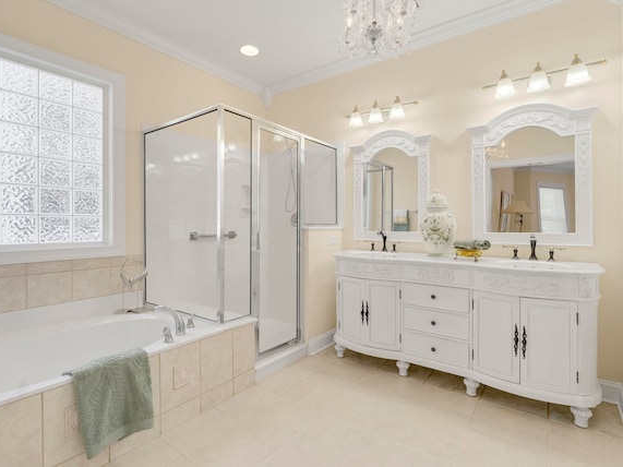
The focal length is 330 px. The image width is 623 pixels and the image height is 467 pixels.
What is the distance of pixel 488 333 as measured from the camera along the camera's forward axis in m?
2.19

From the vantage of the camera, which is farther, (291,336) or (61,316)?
(291,336)

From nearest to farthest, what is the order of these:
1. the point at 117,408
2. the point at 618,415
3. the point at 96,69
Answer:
the point at 117,408, the point at 618,415, the point at 96,69

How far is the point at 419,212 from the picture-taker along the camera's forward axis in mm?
2970

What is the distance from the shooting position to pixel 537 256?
2.43 meters

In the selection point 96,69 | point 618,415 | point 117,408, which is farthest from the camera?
point 96,69

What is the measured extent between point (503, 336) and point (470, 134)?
5.23 feet

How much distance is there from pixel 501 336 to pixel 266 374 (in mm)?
1706

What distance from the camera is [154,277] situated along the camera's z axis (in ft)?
9.32

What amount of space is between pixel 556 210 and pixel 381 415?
1.90 meters

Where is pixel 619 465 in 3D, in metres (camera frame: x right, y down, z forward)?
(1.51, 1.14, 1.61)

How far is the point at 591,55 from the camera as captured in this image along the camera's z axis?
2.26m

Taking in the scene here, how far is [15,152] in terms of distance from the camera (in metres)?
2.22

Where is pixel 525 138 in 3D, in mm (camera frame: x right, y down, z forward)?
(1629, -728, 2493)

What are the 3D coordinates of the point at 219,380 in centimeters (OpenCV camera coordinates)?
(-62, 99, 218)

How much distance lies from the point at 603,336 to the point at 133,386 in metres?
2.96

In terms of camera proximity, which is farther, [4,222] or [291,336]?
[291,336]

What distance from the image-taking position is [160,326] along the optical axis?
2.44 metres

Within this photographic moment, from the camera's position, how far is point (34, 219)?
7.57 ft

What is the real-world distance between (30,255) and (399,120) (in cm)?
315

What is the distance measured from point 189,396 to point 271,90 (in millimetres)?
3421

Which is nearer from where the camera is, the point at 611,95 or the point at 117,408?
the point at 117,408

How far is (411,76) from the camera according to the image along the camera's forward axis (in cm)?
304
